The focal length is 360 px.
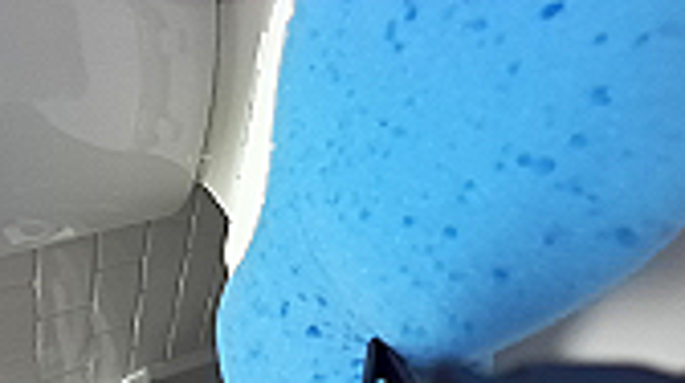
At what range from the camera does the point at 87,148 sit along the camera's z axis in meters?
0.34

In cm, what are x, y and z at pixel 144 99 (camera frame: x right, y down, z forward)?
(-18.6, -9.4, 35.1)

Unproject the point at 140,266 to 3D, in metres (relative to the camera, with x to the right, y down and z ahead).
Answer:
(-0.358, 0.135, 0.661)

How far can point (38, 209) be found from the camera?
34.6 cm

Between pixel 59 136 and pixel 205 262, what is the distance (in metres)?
0.49

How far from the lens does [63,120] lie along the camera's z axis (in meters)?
0.32

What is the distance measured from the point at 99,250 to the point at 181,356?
0.41m

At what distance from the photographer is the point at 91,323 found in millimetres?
651

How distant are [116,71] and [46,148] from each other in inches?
3.70

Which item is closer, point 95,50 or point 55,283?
point 95,50

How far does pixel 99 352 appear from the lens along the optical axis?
69.8 centimetres

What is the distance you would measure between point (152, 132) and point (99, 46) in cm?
8.9

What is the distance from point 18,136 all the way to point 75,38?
9.8 cm

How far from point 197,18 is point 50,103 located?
0.15 meters

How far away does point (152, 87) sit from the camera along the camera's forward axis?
1.150 ft

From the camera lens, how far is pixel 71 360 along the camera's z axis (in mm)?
662

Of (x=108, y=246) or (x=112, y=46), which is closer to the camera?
(x=112, y=46)

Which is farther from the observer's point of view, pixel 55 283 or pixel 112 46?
pixel 55 283

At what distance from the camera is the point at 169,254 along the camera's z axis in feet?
2.27

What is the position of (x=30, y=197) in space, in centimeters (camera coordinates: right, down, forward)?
(-28.6, 0.3, 33.4)

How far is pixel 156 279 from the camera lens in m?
0.70
